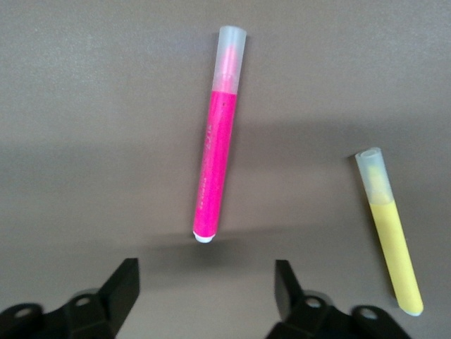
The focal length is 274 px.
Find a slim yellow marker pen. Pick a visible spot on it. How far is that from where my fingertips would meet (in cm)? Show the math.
Where the fingertips would meet: at (209, 270), depth: about 16.4 cm
Slim yellow marker pen: at (389, 229), depth: about 18.2 cm
Forward = object depth - fingertip depth = 18.2 - 16.4 = 1.8 cm
Right of the fingertips: about 12.0 cm
Down from the fingertips: about -2.0 cm
Distance = sqrt(forward^2 + right^2 + down^2) = sqrt(1.8^2 + 12.0^2 + (-2.0)^2) = 12.3 cm
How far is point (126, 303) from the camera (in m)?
0.134
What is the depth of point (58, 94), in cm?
16.6
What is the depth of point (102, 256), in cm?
19.4
